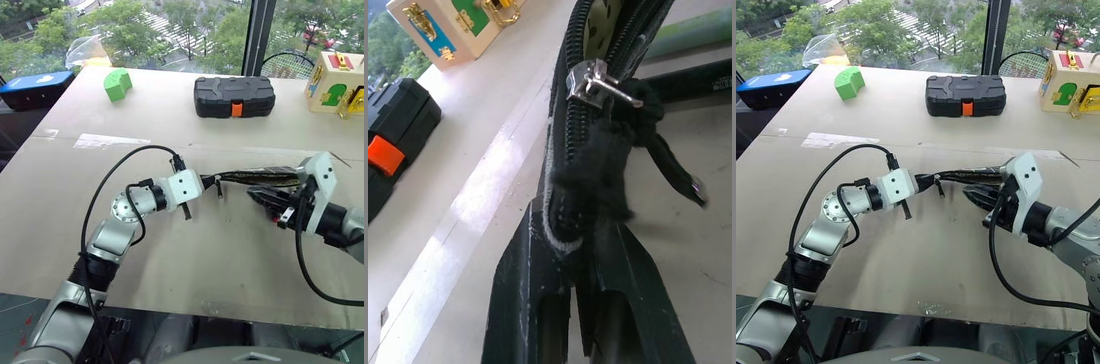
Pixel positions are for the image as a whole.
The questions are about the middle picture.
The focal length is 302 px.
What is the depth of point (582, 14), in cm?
9.0
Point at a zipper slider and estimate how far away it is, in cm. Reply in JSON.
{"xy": [590, 80], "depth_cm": 7.5}
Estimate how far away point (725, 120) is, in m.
0.155
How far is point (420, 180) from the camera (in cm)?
29.2
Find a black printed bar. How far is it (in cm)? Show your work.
Location: (726, 74)
Edge pixels: (710, 63), (717, 91)
Size in the image = √((717 − 710)² + (91 − 63)²) = 29 px
True size ≈ 1.5 cm
Distance = focal length × true size / size in the image = 302 × 1.5 / 29 = 15.6 cm
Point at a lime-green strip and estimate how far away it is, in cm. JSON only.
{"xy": [718, 19], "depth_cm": 18.8}
